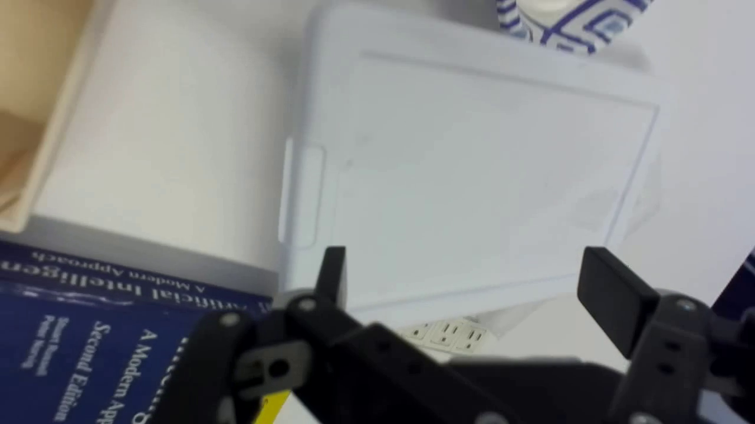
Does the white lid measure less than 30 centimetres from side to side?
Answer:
yes
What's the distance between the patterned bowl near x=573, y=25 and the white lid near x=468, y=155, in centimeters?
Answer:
11.3 centimetres
